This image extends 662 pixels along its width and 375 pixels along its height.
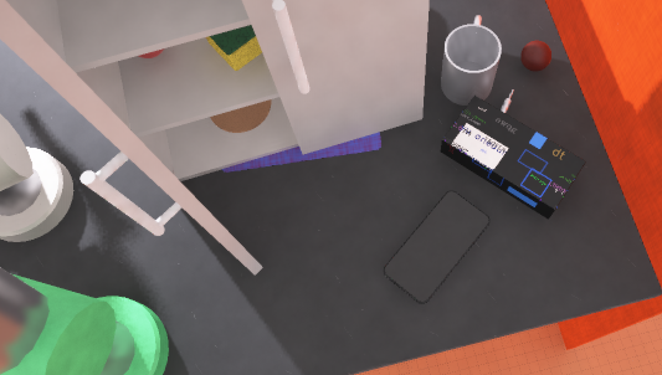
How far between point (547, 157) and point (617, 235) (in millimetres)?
138

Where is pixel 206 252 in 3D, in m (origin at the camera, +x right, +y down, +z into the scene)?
(-0.158, 0.084, 0.815)

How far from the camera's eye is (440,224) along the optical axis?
0.783 metres

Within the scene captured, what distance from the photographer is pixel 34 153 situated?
0.854 metres

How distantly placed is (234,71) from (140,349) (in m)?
0.344

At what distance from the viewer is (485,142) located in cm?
77.9

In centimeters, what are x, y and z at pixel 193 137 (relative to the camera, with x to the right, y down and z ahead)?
(-18.7, -6.9, 86.6)

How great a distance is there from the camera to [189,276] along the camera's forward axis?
0.807 m

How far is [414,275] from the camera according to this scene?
30.06 inches

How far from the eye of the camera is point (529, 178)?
2.477 ft

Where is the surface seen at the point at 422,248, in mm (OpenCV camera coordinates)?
(119, 79, 774)

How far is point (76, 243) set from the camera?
840mm

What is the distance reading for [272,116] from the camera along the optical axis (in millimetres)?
864

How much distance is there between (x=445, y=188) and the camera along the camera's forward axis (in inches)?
31.79
